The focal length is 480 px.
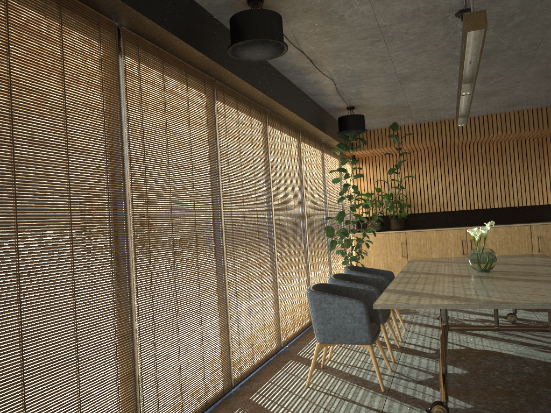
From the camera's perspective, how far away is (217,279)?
4505mm

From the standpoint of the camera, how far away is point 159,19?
11.3ft

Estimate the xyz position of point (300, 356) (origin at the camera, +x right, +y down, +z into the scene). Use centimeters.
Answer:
(30, 179, 567)

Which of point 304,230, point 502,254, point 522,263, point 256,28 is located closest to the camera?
point 256,28

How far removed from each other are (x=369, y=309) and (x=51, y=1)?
3.91 m

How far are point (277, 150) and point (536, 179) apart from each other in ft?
22.0

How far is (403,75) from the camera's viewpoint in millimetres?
6454

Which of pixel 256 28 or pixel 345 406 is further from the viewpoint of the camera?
pixel 345 406

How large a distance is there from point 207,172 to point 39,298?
2179 millimetres

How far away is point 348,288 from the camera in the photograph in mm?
5074

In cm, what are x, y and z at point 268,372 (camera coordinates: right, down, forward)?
(-7, 179, 515)

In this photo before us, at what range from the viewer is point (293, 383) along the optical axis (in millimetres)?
4739

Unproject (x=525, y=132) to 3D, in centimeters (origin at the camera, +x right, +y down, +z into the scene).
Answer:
(487, -144, 930)

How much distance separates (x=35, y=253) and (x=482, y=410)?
3475 millimetres

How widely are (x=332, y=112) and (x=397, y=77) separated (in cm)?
194

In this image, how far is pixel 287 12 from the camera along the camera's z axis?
14.2ft

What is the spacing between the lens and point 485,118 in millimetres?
9506

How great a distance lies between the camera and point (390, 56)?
567 cm

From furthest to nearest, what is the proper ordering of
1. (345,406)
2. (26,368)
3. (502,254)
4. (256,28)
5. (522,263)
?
(502,254), (522,263), (345,406), (256,28), (26,368)

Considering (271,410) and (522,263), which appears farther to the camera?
(522,263)

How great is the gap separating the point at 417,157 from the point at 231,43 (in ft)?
26.7

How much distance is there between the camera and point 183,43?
3.78 meters

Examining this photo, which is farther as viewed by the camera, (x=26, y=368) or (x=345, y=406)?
(x=345, y=406)
